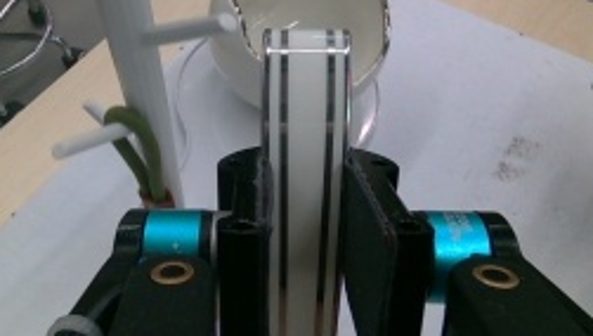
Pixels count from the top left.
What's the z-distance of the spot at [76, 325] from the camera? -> 66 millimeters
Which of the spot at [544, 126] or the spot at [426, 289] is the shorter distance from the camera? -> the spot at [426, 289]
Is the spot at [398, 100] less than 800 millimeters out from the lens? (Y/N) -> Y
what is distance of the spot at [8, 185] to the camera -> 385 millimeters
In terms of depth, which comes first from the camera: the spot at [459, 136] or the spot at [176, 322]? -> the spot at [176, 322]
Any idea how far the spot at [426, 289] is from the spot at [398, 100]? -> 379 millimeters
